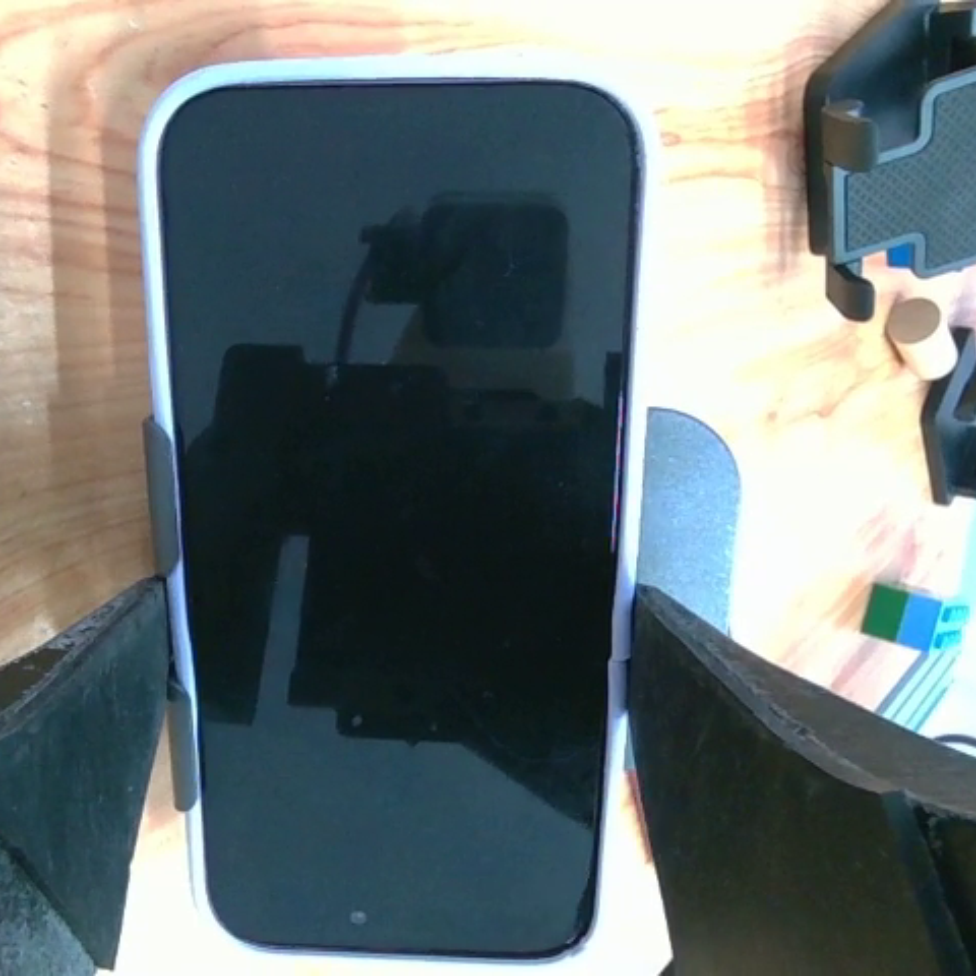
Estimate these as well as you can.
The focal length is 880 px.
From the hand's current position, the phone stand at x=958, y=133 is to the right.
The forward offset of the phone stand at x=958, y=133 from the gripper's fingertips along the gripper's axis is 18.8 cm.
